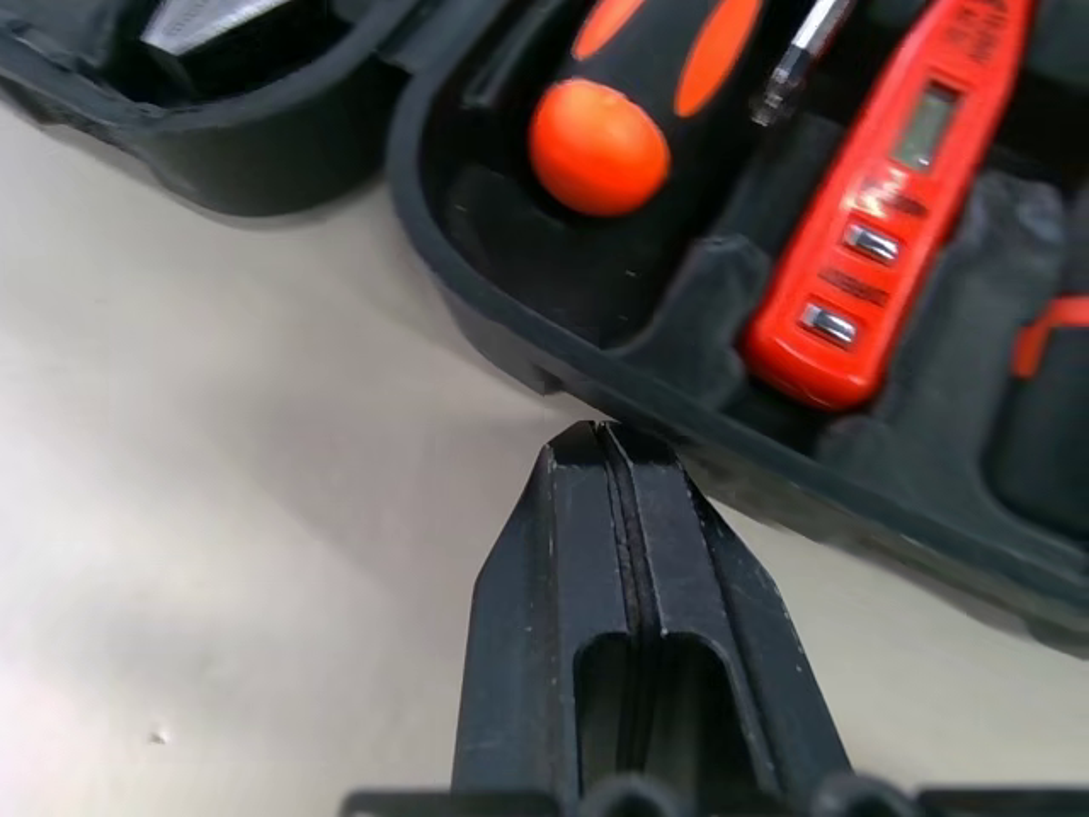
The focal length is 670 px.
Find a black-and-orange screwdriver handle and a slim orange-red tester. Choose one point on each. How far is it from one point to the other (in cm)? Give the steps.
Black-and-orange screwdriver handle: pixel (649, 67), depth: about 9.7 cm
Slim orange-red tester: pixel (822, 336), depth: about 9.5 cm
Offset in the image plane: about 4.6 cm
Depth offset = 9.7 - 9.5 = 0.2 cm
Total distance = sqrt(offset in the image plane^2 + depth offset^2) = sqrt(4.6^2 + 0.2^2) = 4.6 cm
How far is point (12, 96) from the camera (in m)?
0.110
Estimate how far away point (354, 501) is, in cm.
10.2
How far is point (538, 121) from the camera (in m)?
0.100
